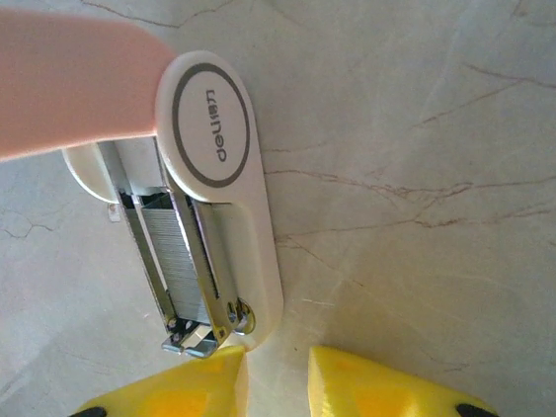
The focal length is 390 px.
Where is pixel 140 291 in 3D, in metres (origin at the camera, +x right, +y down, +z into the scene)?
(-0.042, 0.025, 0.117)

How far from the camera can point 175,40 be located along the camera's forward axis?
83 mm

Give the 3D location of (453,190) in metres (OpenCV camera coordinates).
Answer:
(0.029, -0.003, 0.065)

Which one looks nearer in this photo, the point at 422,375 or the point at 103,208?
the point at 422,375

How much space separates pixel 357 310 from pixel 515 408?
3.3cm

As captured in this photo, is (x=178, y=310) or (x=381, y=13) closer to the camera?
(x=381, y=13)

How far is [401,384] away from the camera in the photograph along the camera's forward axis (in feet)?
0.225

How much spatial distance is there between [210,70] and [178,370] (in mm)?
58

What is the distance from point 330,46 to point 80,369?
155 mm

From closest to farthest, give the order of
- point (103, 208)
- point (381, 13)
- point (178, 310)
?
point (381, 13) → point (178, 310) → point (103, 208)

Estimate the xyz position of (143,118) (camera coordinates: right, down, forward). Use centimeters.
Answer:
(-2.2, -1.5, 6.3)

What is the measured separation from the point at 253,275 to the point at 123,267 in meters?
0.054

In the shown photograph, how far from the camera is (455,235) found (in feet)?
0.220

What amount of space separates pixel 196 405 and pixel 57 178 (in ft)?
0.286

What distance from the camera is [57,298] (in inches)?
5.69

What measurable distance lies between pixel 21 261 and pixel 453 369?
0.156 m

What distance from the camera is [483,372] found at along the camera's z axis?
0.236 ft

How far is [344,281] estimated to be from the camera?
3.18 inches

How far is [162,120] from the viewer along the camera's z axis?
64mm

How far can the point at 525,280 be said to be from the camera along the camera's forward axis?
0.064 meters

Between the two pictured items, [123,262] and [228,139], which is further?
[123,262]

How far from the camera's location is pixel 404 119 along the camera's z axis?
2.58 inches

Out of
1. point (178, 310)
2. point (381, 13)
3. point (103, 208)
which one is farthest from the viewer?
point (103, 208)
